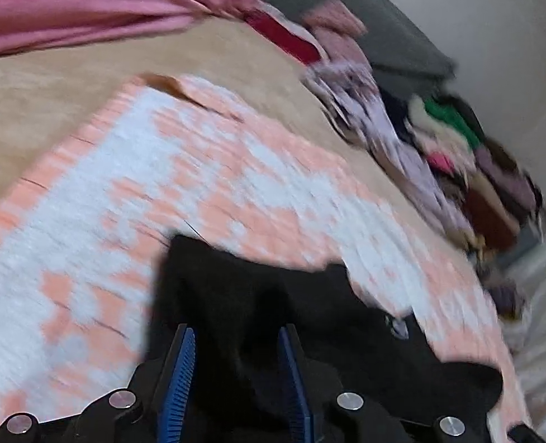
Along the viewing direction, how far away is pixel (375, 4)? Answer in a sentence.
Relative to the camera, pixel (375, 4) sits at a depth of 163.6 centimetres.
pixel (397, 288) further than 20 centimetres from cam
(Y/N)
Y.
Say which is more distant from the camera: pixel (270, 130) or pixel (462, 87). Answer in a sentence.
As for pixel (270, 130) and pixel (462, 87), the farther away is pixel (462, 87).
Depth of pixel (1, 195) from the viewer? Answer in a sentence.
Pixel (1, 195) appears at a camera distance of 16.5 centimetres.
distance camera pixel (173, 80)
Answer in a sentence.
From the viewpoint of this photo, pixel (173, 80) is 39.6 centimetres away.
